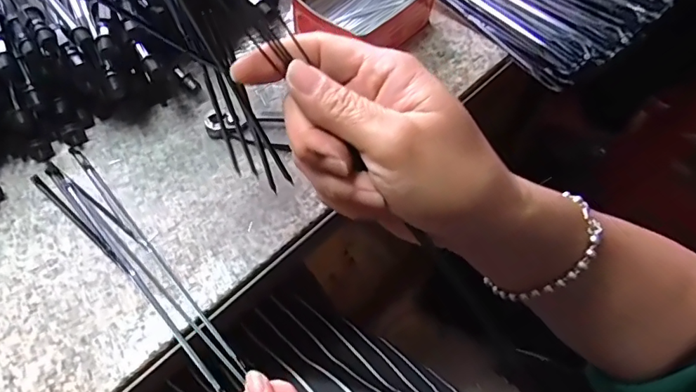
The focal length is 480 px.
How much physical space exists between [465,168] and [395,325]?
3.255 feet

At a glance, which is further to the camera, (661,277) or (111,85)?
(111,85)

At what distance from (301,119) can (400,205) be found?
55mm

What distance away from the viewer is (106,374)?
318 mm

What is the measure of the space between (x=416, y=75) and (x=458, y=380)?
3.410 feet

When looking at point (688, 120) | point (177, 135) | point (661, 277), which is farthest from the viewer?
point (688, 120)

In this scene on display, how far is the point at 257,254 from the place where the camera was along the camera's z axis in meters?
0.370

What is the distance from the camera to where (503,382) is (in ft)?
3.653

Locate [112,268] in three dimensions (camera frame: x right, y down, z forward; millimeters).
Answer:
(-184, 56, 356)

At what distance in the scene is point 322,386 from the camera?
44.6cm

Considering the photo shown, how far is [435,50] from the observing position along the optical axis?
0.491m

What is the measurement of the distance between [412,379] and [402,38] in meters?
0.337

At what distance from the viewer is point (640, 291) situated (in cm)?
27.8

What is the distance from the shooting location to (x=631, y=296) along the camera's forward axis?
0.918 ft

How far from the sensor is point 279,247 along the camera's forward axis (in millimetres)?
375

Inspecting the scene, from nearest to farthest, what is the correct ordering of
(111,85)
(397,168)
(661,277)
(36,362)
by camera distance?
(397,168) → (661,277) → (36,362) → (111,85)

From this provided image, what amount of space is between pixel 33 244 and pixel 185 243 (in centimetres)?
12.5

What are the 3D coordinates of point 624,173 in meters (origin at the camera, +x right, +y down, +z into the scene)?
(0.794, -0.067, 1.489)

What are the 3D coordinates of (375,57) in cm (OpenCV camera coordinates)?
(1.1, -5.9, 20.4)

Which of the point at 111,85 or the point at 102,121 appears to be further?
the point at 102,121

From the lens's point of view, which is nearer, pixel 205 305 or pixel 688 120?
pixel 205 305

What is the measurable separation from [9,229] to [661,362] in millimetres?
464

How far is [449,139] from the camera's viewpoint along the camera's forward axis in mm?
192
